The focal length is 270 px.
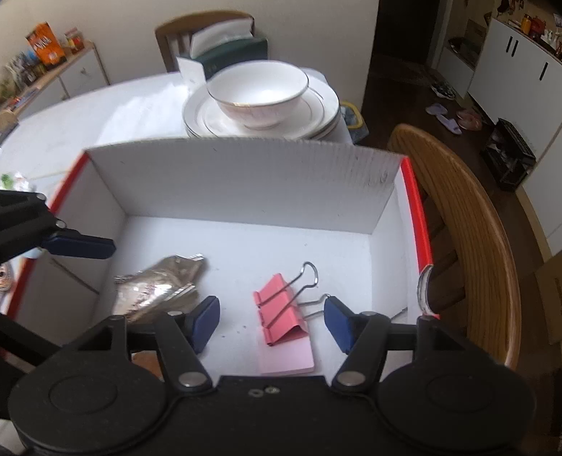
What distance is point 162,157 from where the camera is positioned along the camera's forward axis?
0.203 metres

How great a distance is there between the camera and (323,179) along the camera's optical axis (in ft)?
0.686

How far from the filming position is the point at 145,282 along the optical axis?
18.5 cm

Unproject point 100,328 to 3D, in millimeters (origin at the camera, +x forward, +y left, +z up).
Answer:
(71, 60, -33)

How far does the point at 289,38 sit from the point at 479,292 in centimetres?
114.3

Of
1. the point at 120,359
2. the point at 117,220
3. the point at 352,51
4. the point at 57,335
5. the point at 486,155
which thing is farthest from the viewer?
the point at 486,155

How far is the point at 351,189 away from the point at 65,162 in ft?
1.528

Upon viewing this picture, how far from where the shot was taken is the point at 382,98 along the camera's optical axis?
1.773 m

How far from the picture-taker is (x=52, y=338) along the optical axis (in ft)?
0.498

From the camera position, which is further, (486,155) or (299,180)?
(486,155)

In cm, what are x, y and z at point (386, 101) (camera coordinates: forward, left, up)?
(175.3, -79.3, 96.1)

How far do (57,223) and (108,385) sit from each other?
0.145 m

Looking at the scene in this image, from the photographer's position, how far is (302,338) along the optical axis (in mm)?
200

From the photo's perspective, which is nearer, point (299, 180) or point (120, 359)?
point (120, 359)

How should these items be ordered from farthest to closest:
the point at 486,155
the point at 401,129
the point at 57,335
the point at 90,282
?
the point at 486,155 > the point at 401,129 > the point at 90,282 > the point at 57,335

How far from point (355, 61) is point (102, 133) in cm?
108.6

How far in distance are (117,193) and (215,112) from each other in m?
0.169

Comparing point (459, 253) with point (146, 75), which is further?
point (146, 75)

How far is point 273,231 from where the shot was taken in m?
0.267

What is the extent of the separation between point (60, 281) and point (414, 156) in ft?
1.491

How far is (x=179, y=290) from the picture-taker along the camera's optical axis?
19.1 cm

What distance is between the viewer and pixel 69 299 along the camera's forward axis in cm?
18.0

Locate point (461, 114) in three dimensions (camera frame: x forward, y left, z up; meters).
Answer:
(1.679, -1.466, 0.942)
